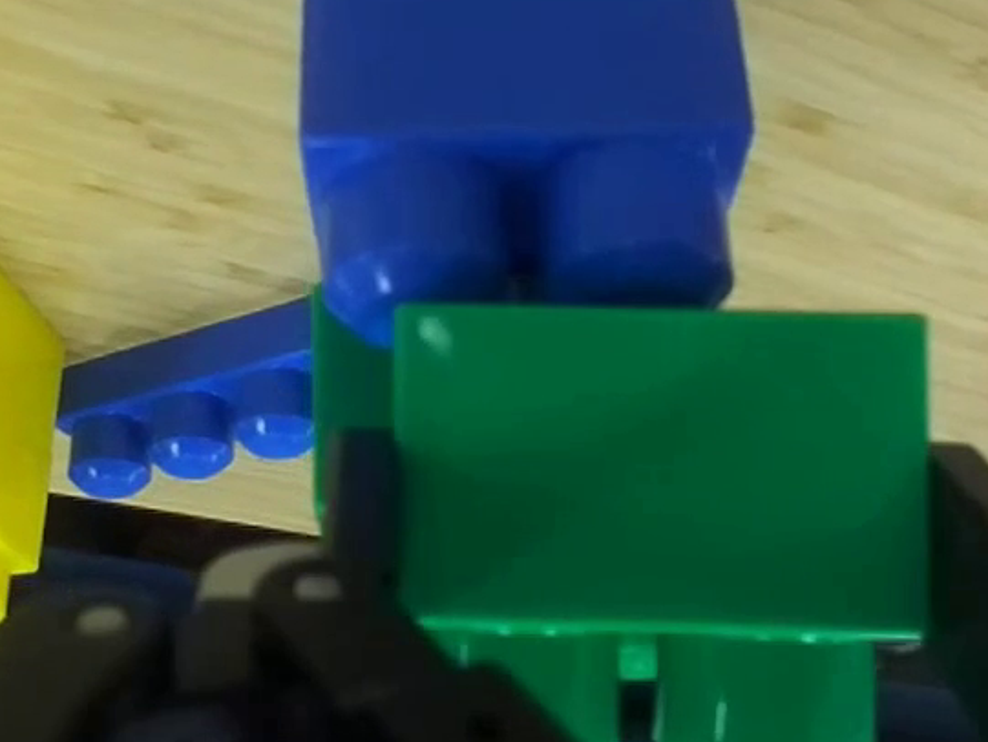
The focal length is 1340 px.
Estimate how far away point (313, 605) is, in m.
0.119
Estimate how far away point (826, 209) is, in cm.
36.4
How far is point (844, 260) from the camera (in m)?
0.386
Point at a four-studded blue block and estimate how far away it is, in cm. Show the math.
Position in the image: (525, 70)
Endpoints: (302, 146), (751, 131)
Apparent size = sqrt((751 - 302)^2 + (146 - 131)^2) = 449 px
Actual size ≈ 6.3 cm
Distance from the camera = focal length * actual size / apparent size = 1340 * 6.3 / 449 = 18.8 cm
